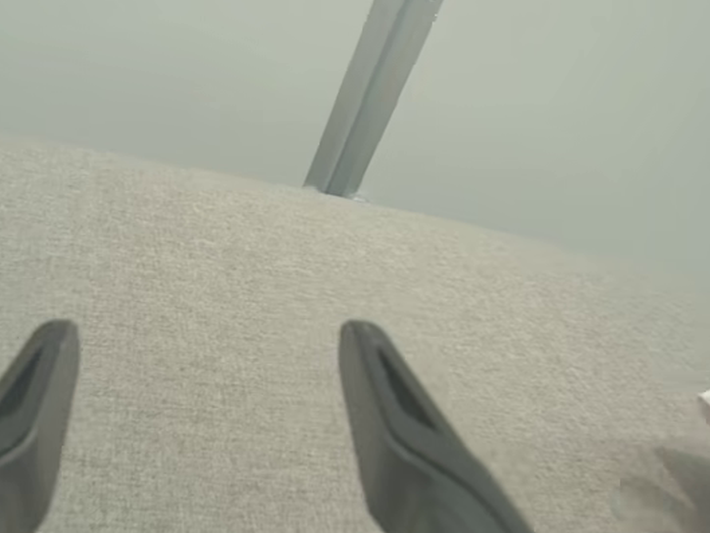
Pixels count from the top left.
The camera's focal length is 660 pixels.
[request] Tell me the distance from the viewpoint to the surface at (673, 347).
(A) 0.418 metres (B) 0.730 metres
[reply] A
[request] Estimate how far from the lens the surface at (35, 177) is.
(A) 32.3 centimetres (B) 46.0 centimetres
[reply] A
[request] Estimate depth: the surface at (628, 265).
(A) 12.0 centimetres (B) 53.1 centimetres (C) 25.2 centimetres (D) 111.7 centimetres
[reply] B
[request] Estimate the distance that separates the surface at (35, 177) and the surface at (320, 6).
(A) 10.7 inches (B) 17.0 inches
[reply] B
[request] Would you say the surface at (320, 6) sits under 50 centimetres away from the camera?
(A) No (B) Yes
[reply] A
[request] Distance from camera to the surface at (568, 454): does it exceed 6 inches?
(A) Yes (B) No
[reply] A
